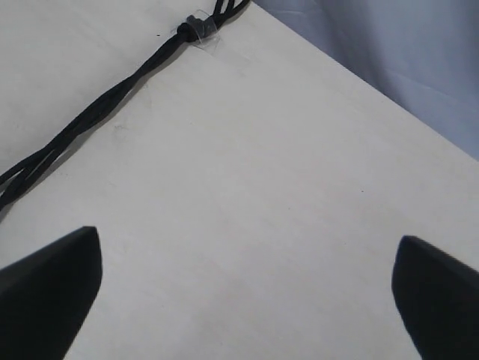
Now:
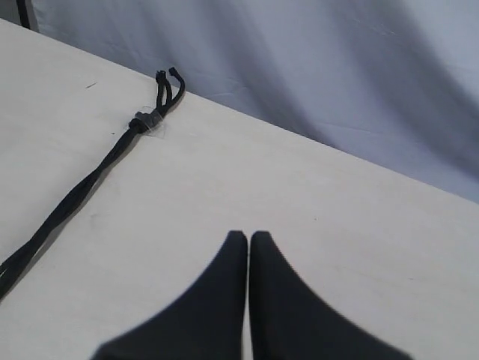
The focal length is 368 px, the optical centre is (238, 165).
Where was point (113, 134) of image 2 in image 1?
[158, 36]
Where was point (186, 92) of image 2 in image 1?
[251, 2]
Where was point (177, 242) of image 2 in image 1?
[204, 179]
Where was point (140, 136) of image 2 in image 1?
[187, 45]
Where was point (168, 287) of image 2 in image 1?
[183, 226]
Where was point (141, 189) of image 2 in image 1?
[177, 109]
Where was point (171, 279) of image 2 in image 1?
[188, 218]
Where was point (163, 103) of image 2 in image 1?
[222, 11]
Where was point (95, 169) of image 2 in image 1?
[131, 74]
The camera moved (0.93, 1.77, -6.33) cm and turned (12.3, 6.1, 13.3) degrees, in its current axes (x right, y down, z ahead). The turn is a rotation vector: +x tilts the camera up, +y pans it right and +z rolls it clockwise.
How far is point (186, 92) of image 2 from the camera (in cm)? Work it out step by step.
Same point in image 1: (251, 2)
Lens distortion: small
Corrected for the turn = (251, 2) rotated by (-12.3, -6.1, -13.3) degrees = (186, 94)
Shift in y = 94 - 92 = 2 px, too small to triangulate
Depth ≈ 62.6 cm
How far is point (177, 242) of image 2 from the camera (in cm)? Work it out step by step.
Same point in image 1: (204, 179)
Lens distortion: small
Corrected for the turn = (204, 179) rotated by (-12.3, -6.1, -13.3) degrees = (176, 273)
Shift in y = 273 - 242 = 31 px
Pixels from centre = 273 - 165 = 108 px
Depth = (focal length · move down - pixels from centre · move ahead) / shift = (368 · 1.77 - 108 · (-6.33)) / 31 = (651.36 - (-683.64)) / 31 = 1335 / 31 = 43.1 cm
